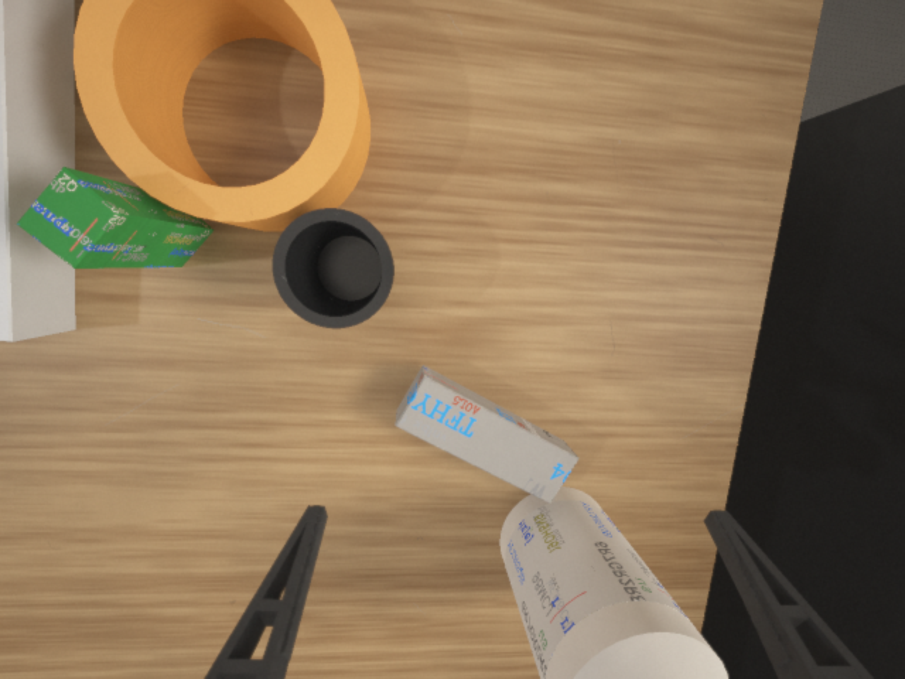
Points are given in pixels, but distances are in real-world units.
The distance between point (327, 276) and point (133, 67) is 10.9 centimetres.
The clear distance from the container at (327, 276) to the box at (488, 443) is 4.1 centimetres.
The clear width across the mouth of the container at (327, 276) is 3.9 centimetres.
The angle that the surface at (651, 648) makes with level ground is 54°.
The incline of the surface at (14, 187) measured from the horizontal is 89°.
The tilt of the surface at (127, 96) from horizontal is 90°.
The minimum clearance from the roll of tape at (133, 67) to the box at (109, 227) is 0.5 centimetres.
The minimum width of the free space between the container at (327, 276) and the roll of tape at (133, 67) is 0.5 centimetres.
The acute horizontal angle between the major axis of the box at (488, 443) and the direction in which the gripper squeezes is 29°.
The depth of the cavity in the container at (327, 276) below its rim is 4.7 centimetres.
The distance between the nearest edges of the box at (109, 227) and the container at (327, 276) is 4.5 centimetres.
